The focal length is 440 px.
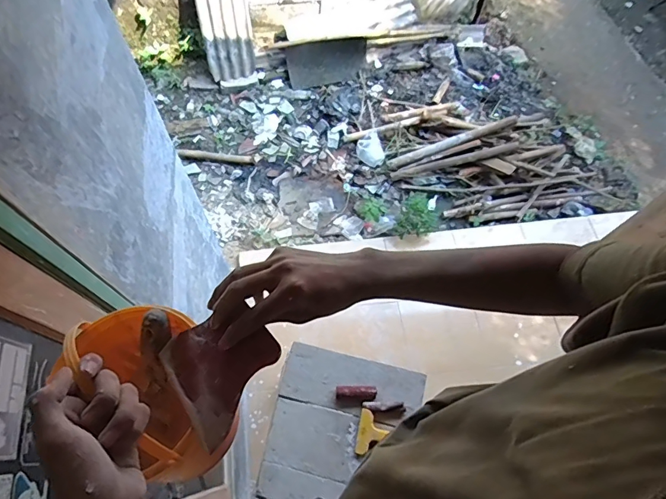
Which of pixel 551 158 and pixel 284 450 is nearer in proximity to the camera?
pixel 284 450

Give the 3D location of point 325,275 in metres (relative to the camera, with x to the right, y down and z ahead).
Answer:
(-0.008, 0.023, 0.388)

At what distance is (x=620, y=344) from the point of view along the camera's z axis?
0.26 metres

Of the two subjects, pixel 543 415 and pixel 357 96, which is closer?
pixel 543 415

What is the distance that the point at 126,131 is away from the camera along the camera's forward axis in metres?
0.86

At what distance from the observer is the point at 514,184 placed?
2.51m

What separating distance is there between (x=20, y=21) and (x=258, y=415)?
72.61 inches

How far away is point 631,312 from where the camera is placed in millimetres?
287

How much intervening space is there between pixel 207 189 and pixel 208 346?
2349 mm

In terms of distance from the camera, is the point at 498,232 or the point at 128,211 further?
the point at 498,232

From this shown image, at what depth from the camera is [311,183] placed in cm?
258.6

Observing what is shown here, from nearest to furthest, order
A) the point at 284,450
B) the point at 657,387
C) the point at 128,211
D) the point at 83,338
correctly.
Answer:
the point at 657,387 < the point at 83,338 < the point at 128,211 < the point at 284,450

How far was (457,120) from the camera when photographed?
2663 mm

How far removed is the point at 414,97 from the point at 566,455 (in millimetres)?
2742

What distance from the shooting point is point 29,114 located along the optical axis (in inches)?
20.57

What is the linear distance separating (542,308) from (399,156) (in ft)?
7.24

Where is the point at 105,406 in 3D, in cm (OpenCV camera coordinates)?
(-16.4, 11.3, 29.8)

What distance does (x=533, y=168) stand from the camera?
8.232 ft

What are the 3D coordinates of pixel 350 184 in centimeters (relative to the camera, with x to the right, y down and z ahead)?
(9.2, -38.3, 258.7)

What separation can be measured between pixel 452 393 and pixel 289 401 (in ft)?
2.20

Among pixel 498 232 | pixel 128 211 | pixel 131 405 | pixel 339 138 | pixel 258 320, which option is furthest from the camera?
pixel 339 138

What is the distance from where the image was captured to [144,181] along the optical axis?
948 mm

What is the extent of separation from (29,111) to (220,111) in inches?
92.10
